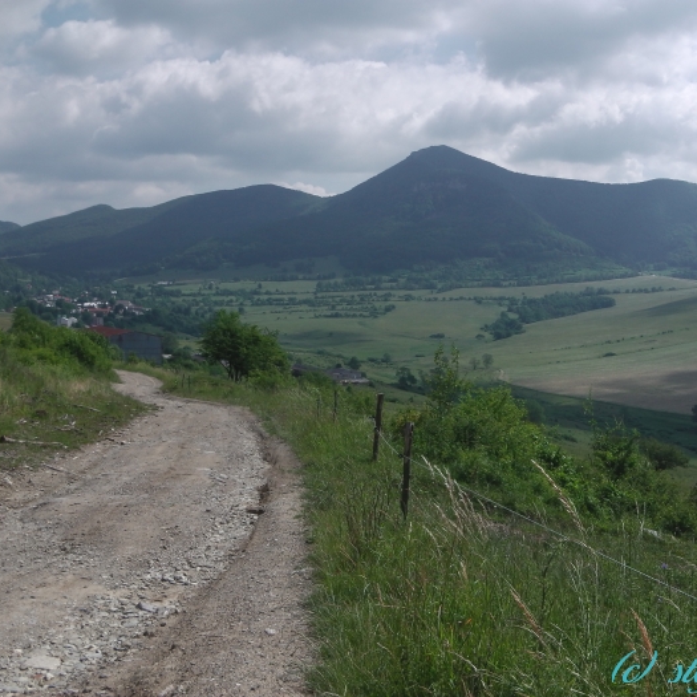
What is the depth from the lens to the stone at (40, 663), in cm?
524.6
